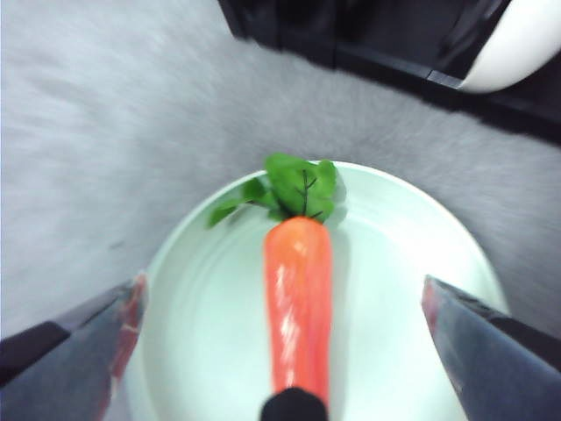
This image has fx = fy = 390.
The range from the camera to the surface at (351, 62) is twenty-nine centimetres.
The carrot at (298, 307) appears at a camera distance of twenty centimetres.
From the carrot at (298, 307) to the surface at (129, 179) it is eighteen centimetres.
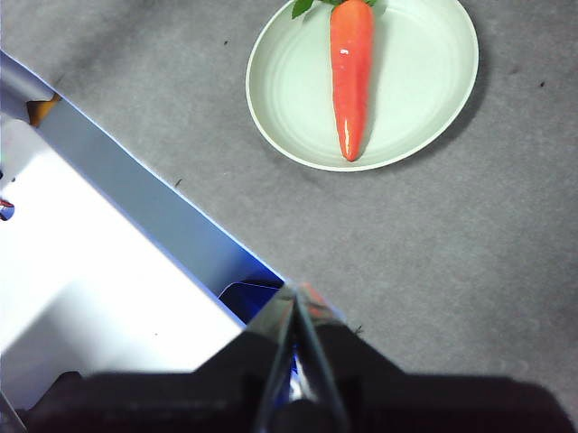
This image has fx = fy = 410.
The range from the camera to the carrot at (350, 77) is thirty-four centimetres.
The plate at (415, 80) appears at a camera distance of thirty-six centimetres.
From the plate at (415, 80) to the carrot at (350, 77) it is six centimetres.
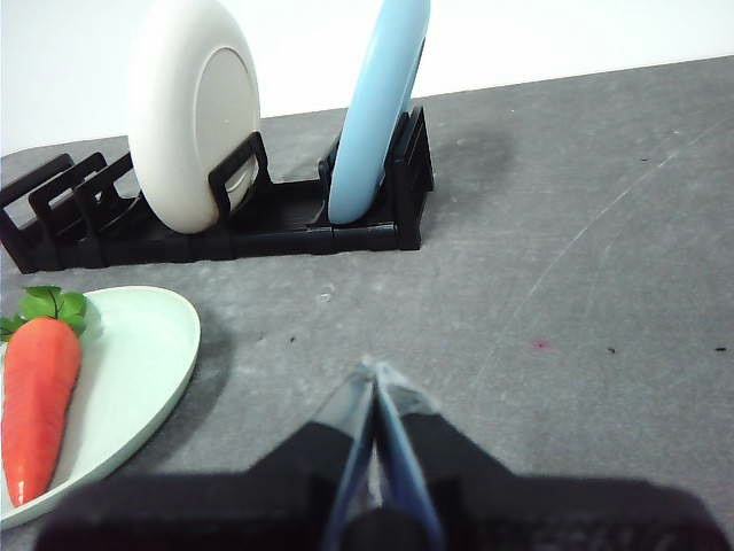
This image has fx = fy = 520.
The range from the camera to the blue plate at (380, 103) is thirty-three centimetres.
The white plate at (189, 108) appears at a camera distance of thirty-seven centimetres.
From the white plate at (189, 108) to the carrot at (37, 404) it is twenty-two centimetres.
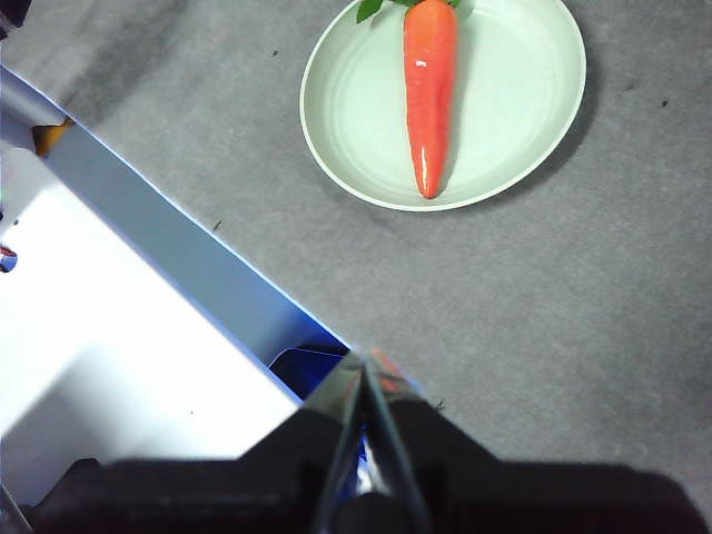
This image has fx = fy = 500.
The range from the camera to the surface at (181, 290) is forty centimetres.
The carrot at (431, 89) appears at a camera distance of thirty-four centimetres.
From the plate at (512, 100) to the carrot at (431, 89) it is six centimetres.
